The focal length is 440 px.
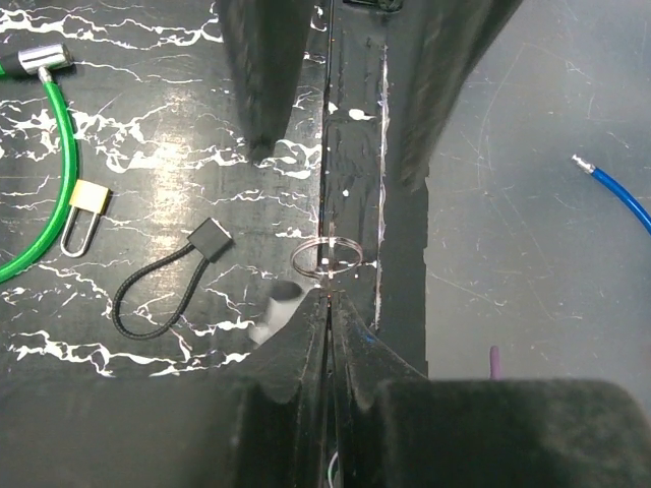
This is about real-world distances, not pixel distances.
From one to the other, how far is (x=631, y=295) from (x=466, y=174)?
0.26m

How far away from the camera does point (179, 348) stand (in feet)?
1.43

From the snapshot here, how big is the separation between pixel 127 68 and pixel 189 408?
19.62 inches

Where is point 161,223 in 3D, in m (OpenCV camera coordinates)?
(-0.164, -0.021, 0.443)

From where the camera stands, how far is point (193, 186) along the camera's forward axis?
451 millimetres

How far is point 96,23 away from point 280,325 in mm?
360

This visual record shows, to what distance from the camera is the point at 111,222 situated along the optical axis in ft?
1.43

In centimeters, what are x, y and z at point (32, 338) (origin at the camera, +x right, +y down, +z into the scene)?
(-27.5, 8.8, 41.3)

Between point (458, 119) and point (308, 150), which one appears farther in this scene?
point (458, 119)

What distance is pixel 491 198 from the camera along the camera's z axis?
509mm

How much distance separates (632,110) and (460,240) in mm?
307

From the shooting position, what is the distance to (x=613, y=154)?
54.9cm

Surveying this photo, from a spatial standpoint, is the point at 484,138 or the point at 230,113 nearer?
the point at 230,113

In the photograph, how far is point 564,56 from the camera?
548 mm

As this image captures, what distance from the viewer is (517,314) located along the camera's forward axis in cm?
50.2

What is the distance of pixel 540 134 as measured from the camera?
530 mm

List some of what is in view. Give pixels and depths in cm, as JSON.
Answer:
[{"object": "small brass padlock", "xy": [87, 203], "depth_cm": 42.4}]

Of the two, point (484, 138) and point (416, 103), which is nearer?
point (416, 103)
